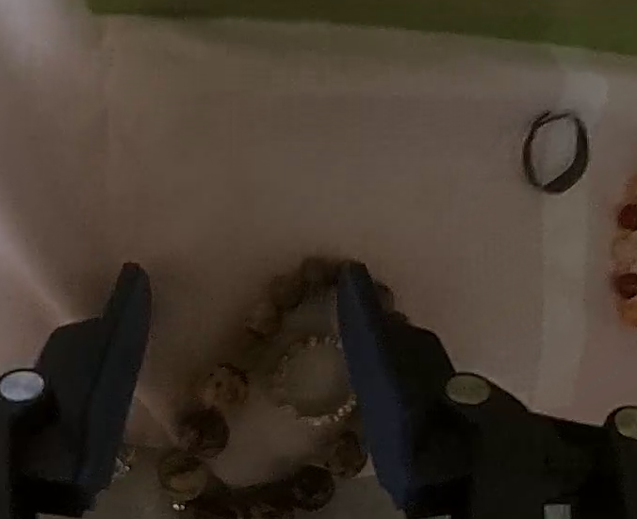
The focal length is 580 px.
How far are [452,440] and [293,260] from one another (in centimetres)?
6.6

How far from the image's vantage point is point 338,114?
135 millimetres

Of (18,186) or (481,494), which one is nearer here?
(481,494)

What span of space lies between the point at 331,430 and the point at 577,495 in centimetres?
7.4

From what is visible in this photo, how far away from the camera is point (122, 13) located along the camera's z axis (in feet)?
0.398

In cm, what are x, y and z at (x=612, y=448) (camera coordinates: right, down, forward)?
(4.4, 3.0, 7.5)

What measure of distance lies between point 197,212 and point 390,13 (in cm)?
6.4

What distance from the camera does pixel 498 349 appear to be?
0.489 ft

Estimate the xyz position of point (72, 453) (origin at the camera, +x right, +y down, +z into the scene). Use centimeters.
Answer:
(-3.2, 2.8, 7.1)

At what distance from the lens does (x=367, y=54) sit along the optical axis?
135 millimetres

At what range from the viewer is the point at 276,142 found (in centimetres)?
13.2

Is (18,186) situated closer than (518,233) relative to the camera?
Yes

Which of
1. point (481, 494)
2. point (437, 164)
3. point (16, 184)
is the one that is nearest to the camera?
point (481, 494)

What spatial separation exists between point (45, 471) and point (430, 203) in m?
0.106

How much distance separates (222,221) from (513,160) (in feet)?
0.250

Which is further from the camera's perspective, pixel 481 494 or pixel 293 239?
pixel 293 239

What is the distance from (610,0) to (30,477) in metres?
0.142

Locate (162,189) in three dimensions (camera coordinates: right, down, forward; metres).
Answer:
(-0.035, -0.016, 0.128)

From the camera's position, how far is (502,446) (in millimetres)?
76

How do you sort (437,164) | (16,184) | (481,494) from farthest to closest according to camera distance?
(437,164) → (16,184) → (481,494)

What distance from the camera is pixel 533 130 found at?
0.145 m

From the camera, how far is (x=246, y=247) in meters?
0.133

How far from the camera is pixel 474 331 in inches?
5.79
